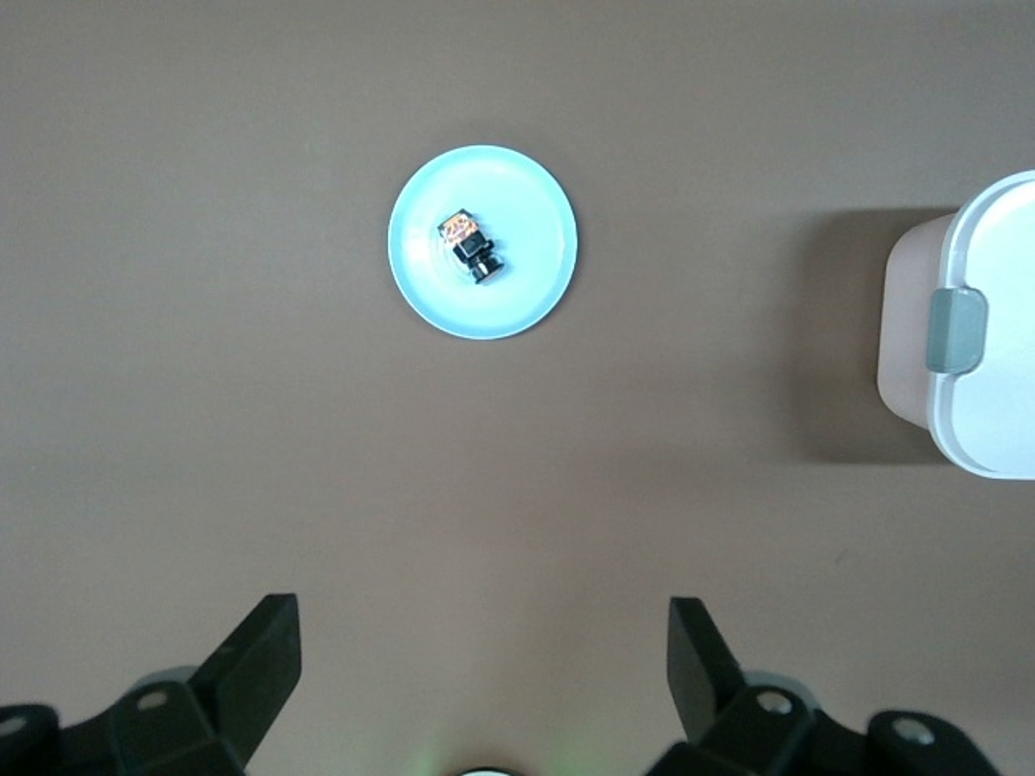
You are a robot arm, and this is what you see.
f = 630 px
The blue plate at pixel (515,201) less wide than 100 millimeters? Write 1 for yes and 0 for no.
0

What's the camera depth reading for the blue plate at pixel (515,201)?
613 millimeters

